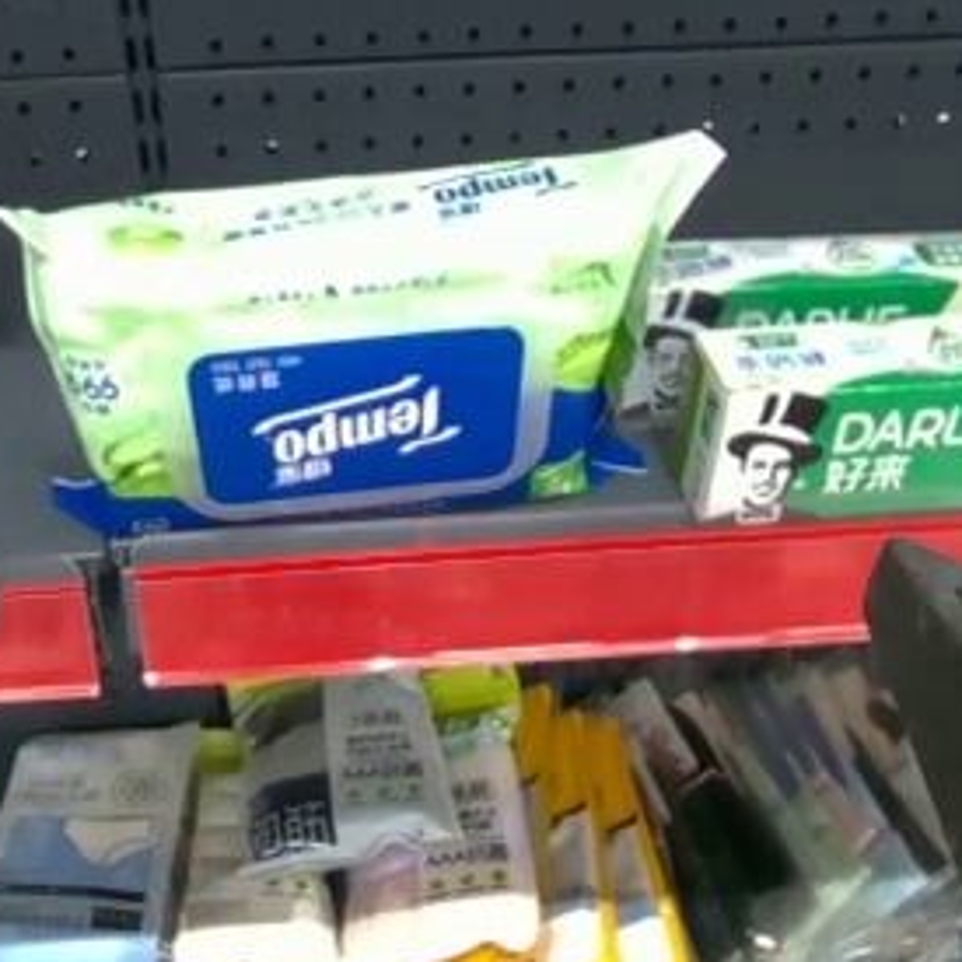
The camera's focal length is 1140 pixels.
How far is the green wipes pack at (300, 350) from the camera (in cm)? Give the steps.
Actual span ≈ 17.4 cm
Edge pixels: (62, 377), (639, 313)
Apparent span = √((639 − 62)² + (377 − 313)²) = 581 px
Distance from the camera = focal length × actual span ÷ apparent span = 1140 × 17.4 ÷ 581 = 34.1 cm
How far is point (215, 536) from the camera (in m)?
0.371
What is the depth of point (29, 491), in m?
0.405
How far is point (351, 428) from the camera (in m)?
0.351
